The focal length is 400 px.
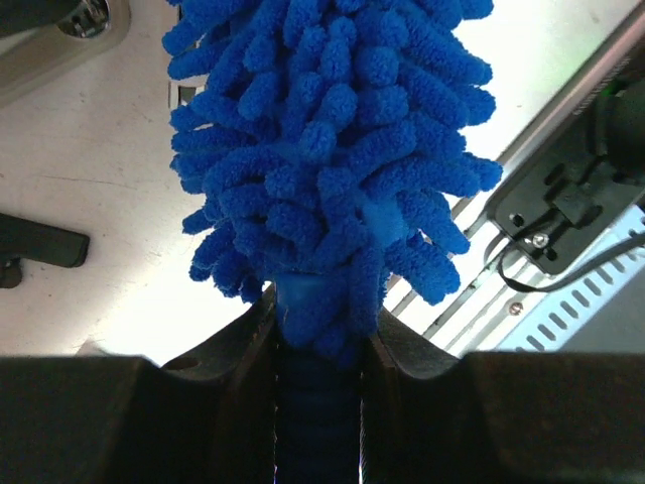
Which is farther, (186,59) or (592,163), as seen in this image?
(592,163)

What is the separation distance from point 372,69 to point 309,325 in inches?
2.43

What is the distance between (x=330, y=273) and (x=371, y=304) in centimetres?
1.3

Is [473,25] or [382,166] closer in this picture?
[382,166]

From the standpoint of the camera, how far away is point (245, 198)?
9.7 cm

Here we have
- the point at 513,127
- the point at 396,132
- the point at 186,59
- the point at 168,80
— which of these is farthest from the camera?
the point at 513,127

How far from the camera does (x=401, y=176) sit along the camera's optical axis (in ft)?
0.310

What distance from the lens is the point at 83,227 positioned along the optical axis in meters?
0.229

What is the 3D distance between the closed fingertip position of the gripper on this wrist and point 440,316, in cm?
15.0

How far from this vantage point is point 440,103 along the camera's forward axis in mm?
93

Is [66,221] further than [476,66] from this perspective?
Yes

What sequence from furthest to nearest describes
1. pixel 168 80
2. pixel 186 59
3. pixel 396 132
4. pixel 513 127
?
pixel 513 127 → pixel 168 80 → pixel 186 59 → pixel 396 132

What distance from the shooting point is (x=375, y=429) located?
8.6cm

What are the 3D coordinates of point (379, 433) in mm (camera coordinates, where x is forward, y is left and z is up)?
(81, -12, -39)

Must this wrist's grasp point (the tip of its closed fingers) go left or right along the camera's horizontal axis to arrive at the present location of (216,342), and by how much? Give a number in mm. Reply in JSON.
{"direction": "left", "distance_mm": 22}

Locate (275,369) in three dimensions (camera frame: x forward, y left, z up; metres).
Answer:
(0.105, 0.013, -0.034)

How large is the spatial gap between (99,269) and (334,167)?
0.663ft

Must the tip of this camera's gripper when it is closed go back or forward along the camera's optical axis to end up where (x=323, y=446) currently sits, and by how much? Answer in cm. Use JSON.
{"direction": "back", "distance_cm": 4.6}

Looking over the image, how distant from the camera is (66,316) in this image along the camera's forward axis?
24.1cm

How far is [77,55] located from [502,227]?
0.259 m

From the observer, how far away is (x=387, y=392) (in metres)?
0.070

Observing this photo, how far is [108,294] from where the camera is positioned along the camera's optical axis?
0.789 ft

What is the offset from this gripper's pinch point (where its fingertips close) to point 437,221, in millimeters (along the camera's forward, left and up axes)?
(-47, -32, 23)

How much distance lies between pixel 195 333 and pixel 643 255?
1.012 ft

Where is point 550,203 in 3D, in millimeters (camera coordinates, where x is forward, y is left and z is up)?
(244, -142, 24)

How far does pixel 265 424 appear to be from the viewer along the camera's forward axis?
0.289 feet

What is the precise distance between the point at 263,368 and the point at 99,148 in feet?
0.632
